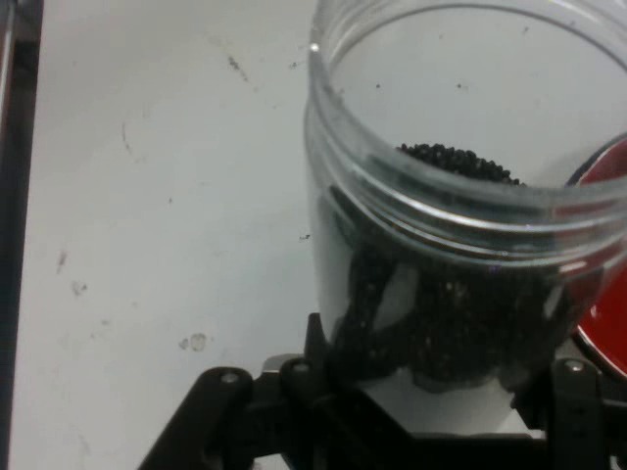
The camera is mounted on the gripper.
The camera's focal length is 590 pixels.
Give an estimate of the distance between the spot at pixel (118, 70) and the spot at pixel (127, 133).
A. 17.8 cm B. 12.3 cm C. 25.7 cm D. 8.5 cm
D. 8.5 cm
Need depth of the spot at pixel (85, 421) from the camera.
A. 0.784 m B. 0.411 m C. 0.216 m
B. 0.411 m
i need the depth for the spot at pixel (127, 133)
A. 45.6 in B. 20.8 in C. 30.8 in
B. 20.8 in
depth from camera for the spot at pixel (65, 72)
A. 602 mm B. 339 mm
A. 602 mm
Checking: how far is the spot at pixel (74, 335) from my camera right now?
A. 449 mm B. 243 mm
A. 449 mm
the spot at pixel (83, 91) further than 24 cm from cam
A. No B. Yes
B. Yes
